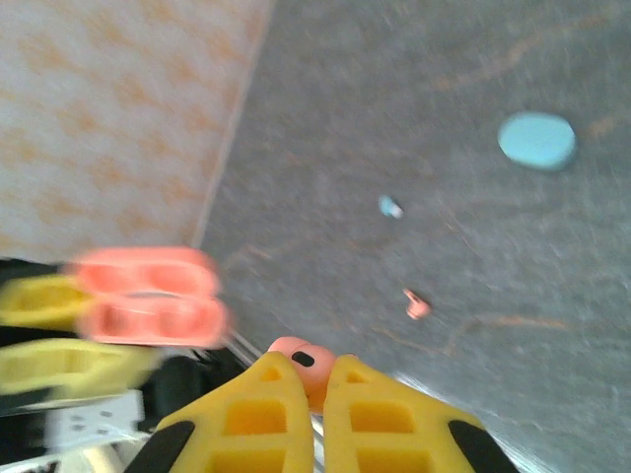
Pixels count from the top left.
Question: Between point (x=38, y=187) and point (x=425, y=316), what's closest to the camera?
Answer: point (x=425, y=316)

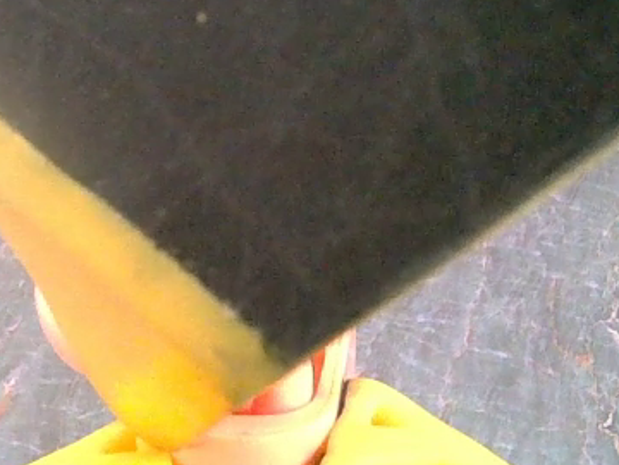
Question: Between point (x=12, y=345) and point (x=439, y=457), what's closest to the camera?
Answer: point (x=439, y=457)

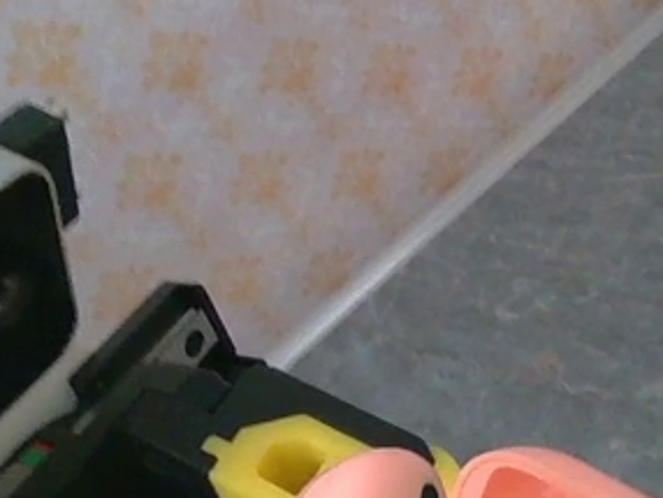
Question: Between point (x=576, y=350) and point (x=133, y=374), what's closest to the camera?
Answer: point (x=133, y=374)

